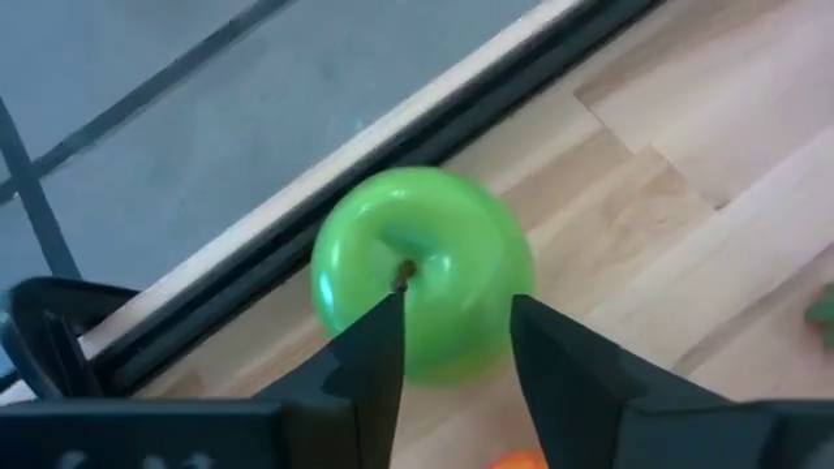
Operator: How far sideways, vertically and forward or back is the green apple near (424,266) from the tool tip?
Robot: 0.9 cm to the left, 0.0 cm up, 2.9 cm forward
